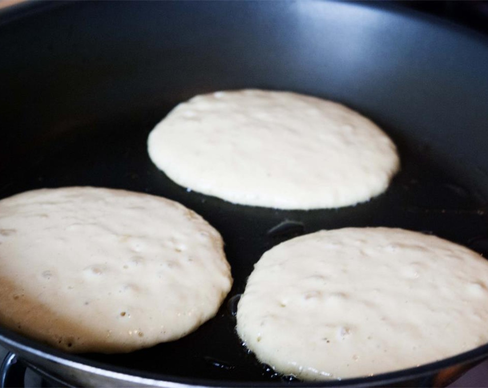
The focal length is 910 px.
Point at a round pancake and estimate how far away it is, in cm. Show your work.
Position in the image: (272, 150)
Endpoints: (149, 138), (398, 163)
Apparent size = √((398 - 149)² + (163 - 138)²) = 250 px
Real size ≈ 10.3 cm
Distance from the camera = focal length × real size / apparent size = 910 × 10.3 / 250 = 37.5 cm
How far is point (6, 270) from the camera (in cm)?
32.0
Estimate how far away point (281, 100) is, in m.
0.41
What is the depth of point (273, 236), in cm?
34.8
